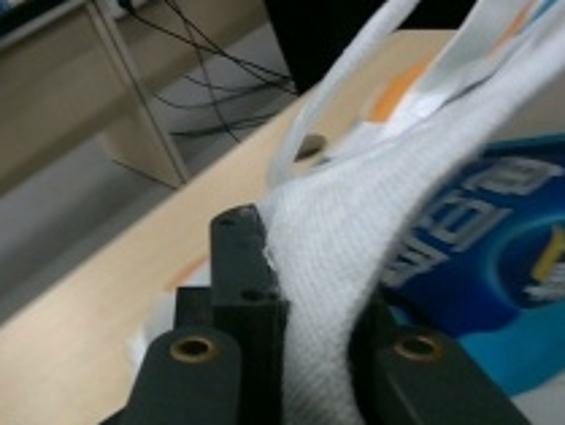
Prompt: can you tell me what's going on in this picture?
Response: a dark gripper is holding a piece of white fabric over a light wooden table, with a blue printed package beside it and some cables in the background.

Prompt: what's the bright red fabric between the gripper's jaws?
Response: the fabric is white, not red

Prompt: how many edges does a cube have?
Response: a cube has 12 edges.

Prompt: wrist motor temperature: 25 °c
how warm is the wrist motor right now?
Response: the wrist motor is at 25 °c.

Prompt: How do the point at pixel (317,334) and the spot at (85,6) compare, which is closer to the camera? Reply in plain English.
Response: Going with the point at pixel (317,334).

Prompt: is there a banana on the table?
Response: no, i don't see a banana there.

